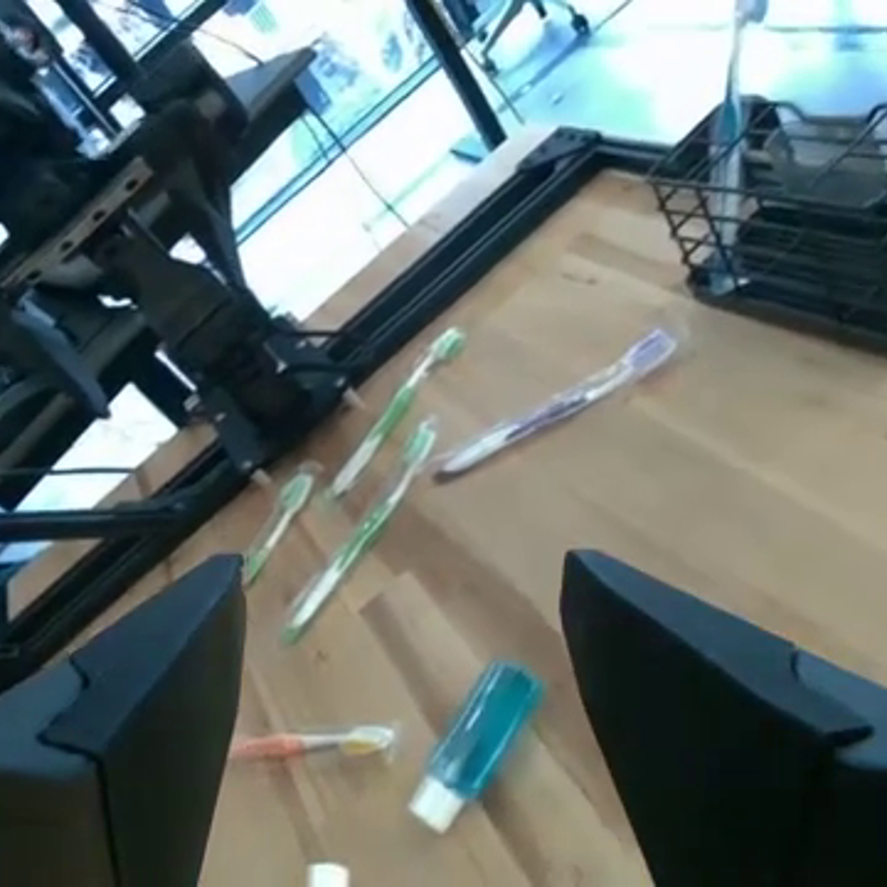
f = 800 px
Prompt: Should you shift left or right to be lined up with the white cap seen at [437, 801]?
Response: Right.

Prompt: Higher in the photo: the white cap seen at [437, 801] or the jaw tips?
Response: The jaw tips.

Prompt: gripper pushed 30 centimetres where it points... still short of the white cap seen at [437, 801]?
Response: Nope.

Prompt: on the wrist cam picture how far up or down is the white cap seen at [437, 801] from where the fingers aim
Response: 25 centimetres down.

